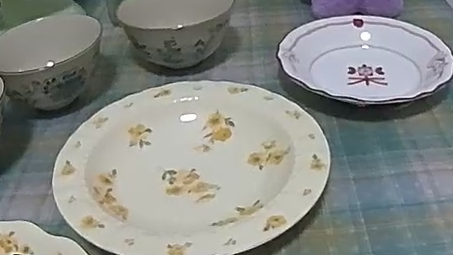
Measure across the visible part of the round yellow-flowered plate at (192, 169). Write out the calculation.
True size ≈ 20.7 cm
Opposite edges: (52, 172), (329, 172)
Apparent size = 329 - 52 = 277 px
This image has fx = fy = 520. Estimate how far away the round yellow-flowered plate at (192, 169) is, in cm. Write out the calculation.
Depth = focal length × true size / apparent size = 520 × 20.7 / 277 = 38.9 cm
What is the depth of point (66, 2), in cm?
70.5
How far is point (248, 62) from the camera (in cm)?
56.9
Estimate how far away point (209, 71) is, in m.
0.556
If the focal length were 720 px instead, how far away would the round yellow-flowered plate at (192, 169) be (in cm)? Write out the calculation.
Depth = focal length × true size / apparent size = 720 × 20.7 / 277 = 53.8 cm
